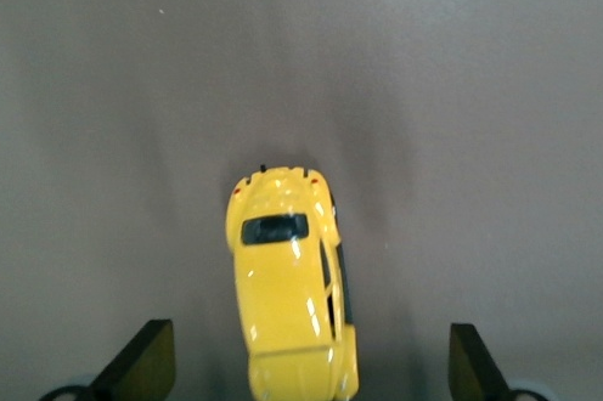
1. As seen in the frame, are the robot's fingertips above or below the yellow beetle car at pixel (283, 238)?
The robot's fingertips appear below the yellow beetle car at pixel (283, 238) in the frame.
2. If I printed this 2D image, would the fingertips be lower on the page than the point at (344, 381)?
No.
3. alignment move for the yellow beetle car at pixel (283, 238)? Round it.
1 centimeter to the left / 3 centimeters up.
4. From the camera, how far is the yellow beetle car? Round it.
Approximately 18 centimeters.
